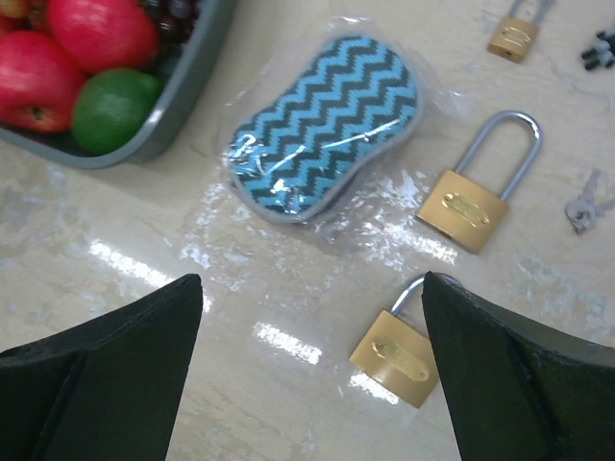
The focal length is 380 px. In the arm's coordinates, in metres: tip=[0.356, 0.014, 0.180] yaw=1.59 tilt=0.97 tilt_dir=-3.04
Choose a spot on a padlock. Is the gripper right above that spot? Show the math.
Padlock: at (462, 210)
Where the gripper would land: (338, 276)
Gap right in the image ~ 0.098 m
Gap up in the image ~ 0.050 m
Image right, in the arm's axes = (cos(yaw), sin(yaw)) = (cos(1.59), sin(1.59)) = (-0.019, 1.000)
Image up, in the arm's axes = (-sin(yaw), cos(yaw)) = (-1.000, -0.019)
Move = gap right * image right + gap up * image up = 0.098 * (-0.019, 1.000) + 0.050 * (-1.000, -0.019) = (-0.052, 0.097) m
Goal = tip + move = (0.356, 0.014) + (-0.052, 0.097) = (0.304, 0.111) m
Length of the move = sqrt((-0.052)**2 + 0.097**2) = 0.110 m
Lined up (within 0.02 m)? 0.110 >= 0.02, so no
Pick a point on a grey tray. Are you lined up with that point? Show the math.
Grey tray: at (178, 98)
Where the gripper would land: (338, 276)
Gap right in the image ~ -0.116 m
Gap up in the image ~ 0.135 m
Image right, in the arm's axes = (cos(yaw), sin(yaw)) = (cos(1.59), sin(1.59)) = (-0.019, 1.000)
Image up, in the arm's axes = (-sin(yaw), cos(yaw)) = (-1.000, -0.019)
Move = gap right * image right + gap up * image up = -0.116 * (-0.019, 1.000) + 0.135 * (-1.000, -0.019) = (-0.133, -0.119) m
Goal = tip + move = (0.356, 0.014) + (-0.133, -0.119) = (0.223, -0.105) m
Length of the move = sqrt((-0.133)**2 + (-0.119)**2) = 0.178 m
Lined up (within 0.02 m)? 0.178 >= 0.02, so no
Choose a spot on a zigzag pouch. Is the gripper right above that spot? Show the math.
Zigzag pouch: at (300, 157)
Where the gripper would land: (338, 276)
Gap right in the image ~ -0.021 m
Gap up in the image ~ 0.082 m
Image right, in the arm's axes = (cos(yaw), sin(yaw)) = (cos(1.59), sin(1.59)) = (-0.019, 1.000)
Image up, in the arm's axes = (-sin(yaw), cos(yaw)) = (-1.000, -0.019)
Move = gap right * image right + gap up * image up = -0.021 * (-0.019, 1.000) + 0.082 * (-1.000, -0.019) = (-0.082, -0.023) m
Goal = tip + move = (0.356, 0.014) + (-0.082, -0.023) = (0.274, -0.009) m
Length of the move = sqrt((-0.082)**2 + (-0.023)**2) = 0.085 m
Lined up (within 0.02 m)? 0.085 >= 0.02, so no
